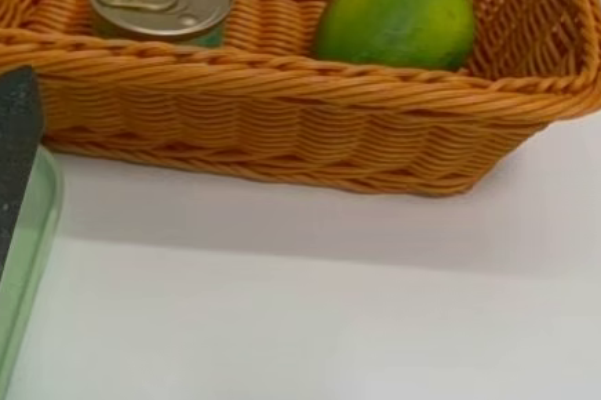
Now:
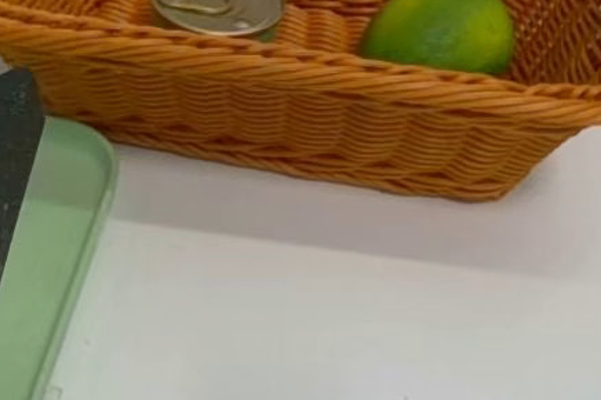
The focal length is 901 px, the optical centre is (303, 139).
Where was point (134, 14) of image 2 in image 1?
[73, 12]
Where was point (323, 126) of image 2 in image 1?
[278, 129]
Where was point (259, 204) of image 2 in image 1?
[216, 211]
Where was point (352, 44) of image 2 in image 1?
[306, 33]
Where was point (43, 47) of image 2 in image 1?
out of view
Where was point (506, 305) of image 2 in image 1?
[478, 306]
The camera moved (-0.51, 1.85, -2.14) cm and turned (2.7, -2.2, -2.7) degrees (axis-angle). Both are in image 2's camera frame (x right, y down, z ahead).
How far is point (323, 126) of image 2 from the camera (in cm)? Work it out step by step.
Same point in image 1: (278, 129)
Lens distortion: small
Corrected for the turn = (278, 129) rotated by (-2.7, 2.2, 2.7) degrees = (312, 171)
Parallax in y = 171 - 126 = 45 px
Pixels from centre = 171 - 139 = 32 px
Depth = (focal length * move down - pixels from centre * move ahead) / parallax = (901 * 1.85 - 32 * (-2.14)) / 45 = (1666.85 - (-68.48)) / 45 = 1735.33 / 45 = 38.6 cm
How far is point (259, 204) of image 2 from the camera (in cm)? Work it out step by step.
Same point in image 1: (216, 211)
Lens distortion: small
Corrected for the turn = (216, 211) rotated by (-2.7, 2.2, 2.7) degrees = (246, 250)
Parallax in y = 250 - 204 = 46 px
Pixels from centre = 250 - 139 = 111 px
Depth = (focal length * move down - pixels from centre * move ahead) / parallax = (901 * 1.85 - 111 * (-2.14)) / 46 = (1666.85 - (-237.54)) / 46 = 1904.39 / 46 = 41.4 cm
